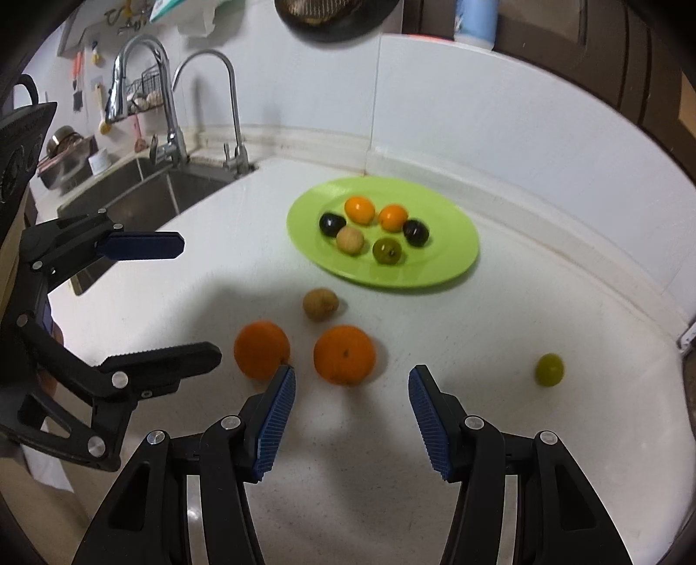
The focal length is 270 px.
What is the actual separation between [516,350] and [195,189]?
0.65 metres

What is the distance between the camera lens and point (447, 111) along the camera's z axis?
288 mm

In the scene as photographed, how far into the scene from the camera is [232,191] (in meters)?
0.37

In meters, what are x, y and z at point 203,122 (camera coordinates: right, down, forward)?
(-0.390, -0.466, 0.512)

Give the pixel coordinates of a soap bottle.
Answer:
(476, 21)

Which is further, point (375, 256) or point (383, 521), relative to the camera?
point (375, 256)

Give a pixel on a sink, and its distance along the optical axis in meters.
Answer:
[144, 190], 0.485 meters

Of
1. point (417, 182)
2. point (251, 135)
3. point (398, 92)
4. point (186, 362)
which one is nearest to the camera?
point (186, 362)

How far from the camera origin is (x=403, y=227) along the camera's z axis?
0.916ft

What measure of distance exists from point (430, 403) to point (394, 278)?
154 mm

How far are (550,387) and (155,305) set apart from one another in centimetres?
38.0

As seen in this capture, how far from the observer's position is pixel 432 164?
0.35 metres

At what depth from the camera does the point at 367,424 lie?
165 millimetres

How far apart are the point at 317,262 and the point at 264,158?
0.37 meters

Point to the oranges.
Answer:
[262, 348]

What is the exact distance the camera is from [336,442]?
15.6 centimetres

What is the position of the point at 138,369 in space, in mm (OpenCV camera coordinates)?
(-81, 27, 76)

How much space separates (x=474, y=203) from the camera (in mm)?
349

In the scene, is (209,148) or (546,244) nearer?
(546,244)

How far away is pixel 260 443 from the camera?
68 millimetres

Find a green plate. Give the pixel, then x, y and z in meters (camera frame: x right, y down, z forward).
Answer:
(452, 260), at (0.101, -0.038, 0.255)
